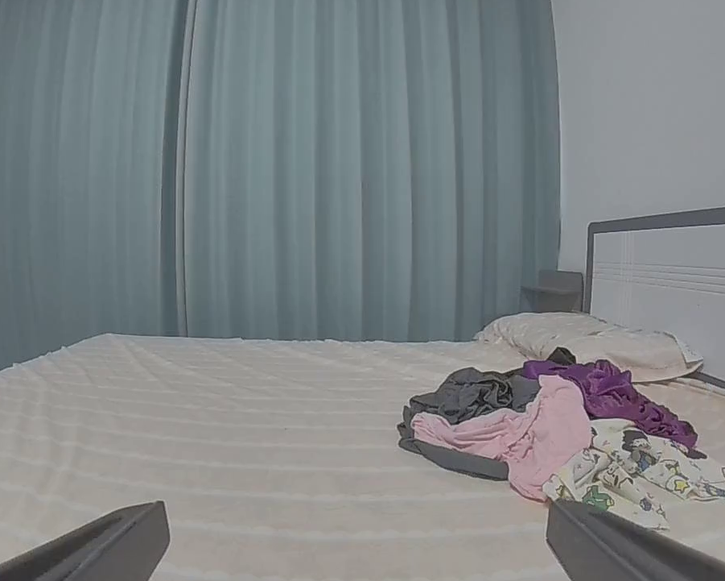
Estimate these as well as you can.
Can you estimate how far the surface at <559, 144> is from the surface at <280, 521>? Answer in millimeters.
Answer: They're about 1964 millimeters apart.
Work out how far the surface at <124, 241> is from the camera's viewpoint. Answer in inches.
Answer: It's roughly 69 inches from the lens.
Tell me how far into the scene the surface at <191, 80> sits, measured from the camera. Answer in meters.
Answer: Roughly 1.71 meters.
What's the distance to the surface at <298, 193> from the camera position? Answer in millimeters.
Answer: Approximately 1784 millimeters.
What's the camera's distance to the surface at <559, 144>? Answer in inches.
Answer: Maybe 71 inches.
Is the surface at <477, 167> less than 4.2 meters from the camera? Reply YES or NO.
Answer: YES
